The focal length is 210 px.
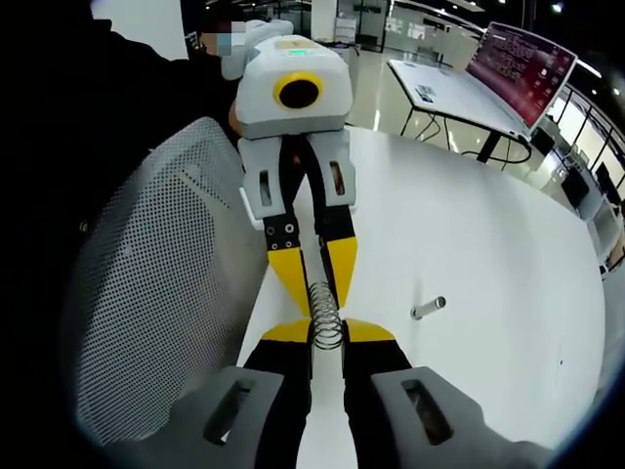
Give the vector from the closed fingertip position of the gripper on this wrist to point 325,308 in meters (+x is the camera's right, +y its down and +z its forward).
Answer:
(-0.001, -0.013, 0.000)

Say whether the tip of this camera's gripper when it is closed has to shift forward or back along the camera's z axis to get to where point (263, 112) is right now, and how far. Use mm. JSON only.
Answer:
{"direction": "back", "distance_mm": 22}

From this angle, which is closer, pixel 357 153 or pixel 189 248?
pixel 189 248

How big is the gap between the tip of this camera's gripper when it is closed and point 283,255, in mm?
54

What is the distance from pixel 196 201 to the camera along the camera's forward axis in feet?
0.58

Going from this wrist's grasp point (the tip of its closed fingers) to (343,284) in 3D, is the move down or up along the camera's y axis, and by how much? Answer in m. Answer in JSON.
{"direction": "up", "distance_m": 0.026}

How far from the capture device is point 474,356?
6.70 inches

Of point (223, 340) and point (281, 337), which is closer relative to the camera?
point (281, 337)

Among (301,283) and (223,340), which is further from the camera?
(223,340)

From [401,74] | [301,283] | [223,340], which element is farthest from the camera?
[401,74]

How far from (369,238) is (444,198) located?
0.17 metres

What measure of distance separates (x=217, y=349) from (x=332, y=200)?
211mm

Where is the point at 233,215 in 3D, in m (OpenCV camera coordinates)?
(-0.097, -0.018, 0.218)

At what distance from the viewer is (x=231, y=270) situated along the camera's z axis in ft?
0.72

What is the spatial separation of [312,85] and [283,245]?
9.6cm

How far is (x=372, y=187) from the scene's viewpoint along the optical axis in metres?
0.32

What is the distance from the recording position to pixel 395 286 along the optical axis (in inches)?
9.08

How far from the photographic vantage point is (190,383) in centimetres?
14.7

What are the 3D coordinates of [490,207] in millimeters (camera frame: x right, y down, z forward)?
(335, -47, 303)

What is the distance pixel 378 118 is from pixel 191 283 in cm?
202.8

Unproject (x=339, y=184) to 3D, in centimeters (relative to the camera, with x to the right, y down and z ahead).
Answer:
(1.3, -3.3, 14.3)

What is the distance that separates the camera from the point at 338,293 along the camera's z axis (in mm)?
133

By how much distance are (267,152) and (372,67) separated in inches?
152.44

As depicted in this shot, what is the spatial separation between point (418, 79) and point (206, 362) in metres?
0.57

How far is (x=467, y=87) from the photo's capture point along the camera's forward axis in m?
0.30

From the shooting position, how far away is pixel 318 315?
0.12m

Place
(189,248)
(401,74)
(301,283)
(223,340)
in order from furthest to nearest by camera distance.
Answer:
(401,74) → (223,340) → (189,248) → (301,283)
